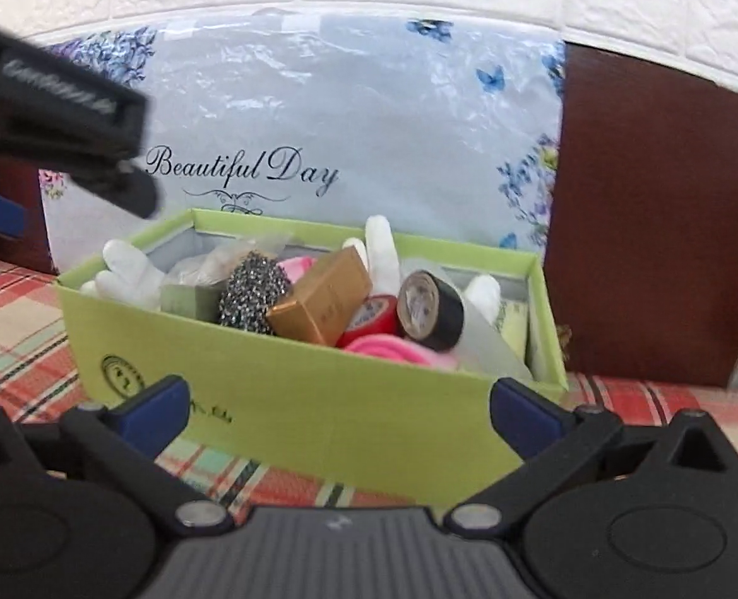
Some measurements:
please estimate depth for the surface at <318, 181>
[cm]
33.4 centimetres
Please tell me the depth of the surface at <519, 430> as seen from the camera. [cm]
11.2 centimetres
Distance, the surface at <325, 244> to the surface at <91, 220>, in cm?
24.6 centimetres
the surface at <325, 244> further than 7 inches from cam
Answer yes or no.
yes
